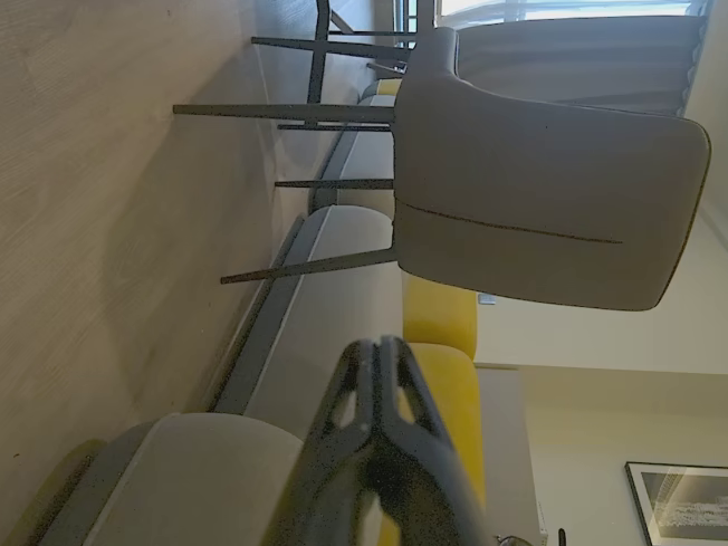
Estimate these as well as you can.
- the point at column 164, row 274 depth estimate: 99.3 cm
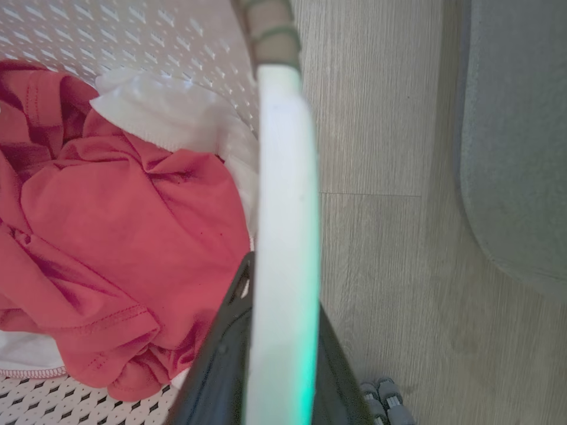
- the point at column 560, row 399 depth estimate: 39.1 cm
